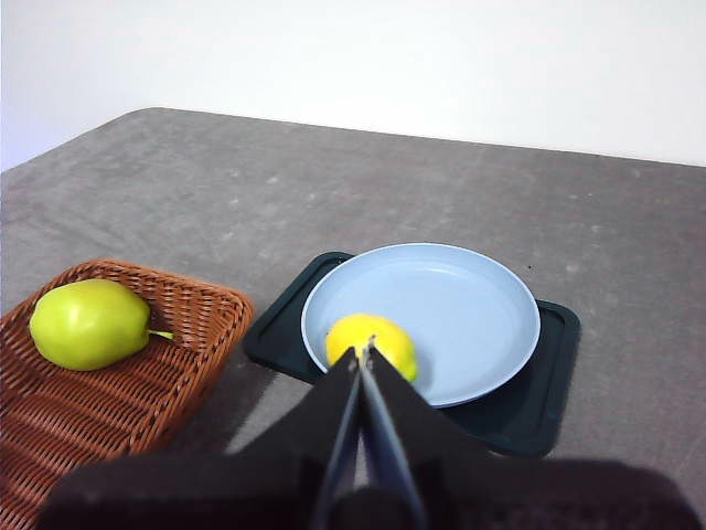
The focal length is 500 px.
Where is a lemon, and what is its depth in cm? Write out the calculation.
Position in the image: (387, 340)
Edge pixels: (327, 335), (415, 352)
Size in pixels = sqrt((415 - 327)^2 + (352 - 335)^2) = 90 px
Real size: about 7.1 cm
Depth = focal length * real size / size in pixels = 500 * 7.1 / 90 = 39.4 cm
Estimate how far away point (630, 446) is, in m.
0.346
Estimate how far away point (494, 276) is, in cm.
45.8
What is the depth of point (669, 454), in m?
0.339
